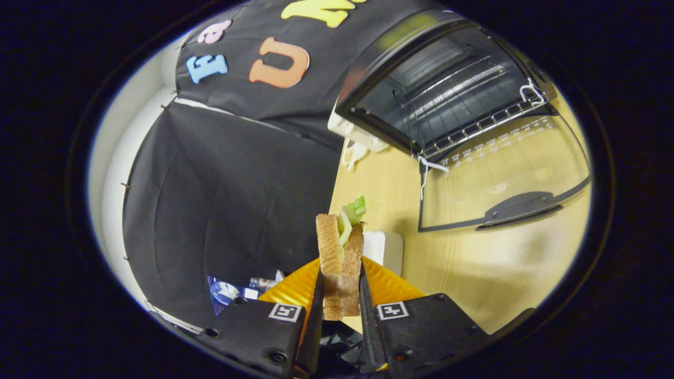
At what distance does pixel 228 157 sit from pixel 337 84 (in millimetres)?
698

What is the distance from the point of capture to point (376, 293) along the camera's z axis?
8.1cm

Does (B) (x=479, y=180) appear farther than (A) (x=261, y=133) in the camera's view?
No

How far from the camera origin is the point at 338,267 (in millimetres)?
108

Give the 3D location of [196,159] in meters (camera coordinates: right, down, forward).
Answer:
(-0.833, -0.246, 0.708)

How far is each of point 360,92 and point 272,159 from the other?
0.82 meters

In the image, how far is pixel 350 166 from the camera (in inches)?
21.18

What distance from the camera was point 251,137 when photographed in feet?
2.70

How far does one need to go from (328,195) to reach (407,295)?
0.88 meters

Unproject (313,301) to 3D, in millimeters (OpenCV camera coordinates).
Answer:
(-15, 65, 76)

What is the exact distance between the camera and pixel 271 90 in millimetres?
632

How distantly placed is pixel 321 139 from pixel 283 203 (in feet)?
1.47

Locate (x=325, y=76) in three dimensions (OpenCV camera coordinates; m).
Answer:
(-0.063, -0.552, 0.528)

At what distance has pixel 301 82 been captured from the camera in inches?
22.65

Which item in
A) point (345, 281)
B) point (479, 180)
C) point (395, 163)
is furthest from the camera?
point (395, 163)

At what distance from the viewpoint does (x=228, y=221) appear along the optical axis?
76.5 cm

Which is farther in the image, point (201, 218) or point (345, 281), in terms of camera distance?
point (201, 218)

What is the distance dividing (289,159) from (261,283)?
77.6 cm

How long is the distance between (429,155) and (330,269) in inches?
8.65

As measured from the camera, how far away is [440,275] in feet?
0.57

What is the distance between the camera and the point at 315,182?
928 mm

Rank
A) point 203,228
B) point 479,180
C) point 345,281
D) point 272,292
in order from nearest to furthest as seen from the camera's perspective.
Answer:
1. point 272,292
2. point 345,281
3. point 479,180
4. point 203,228
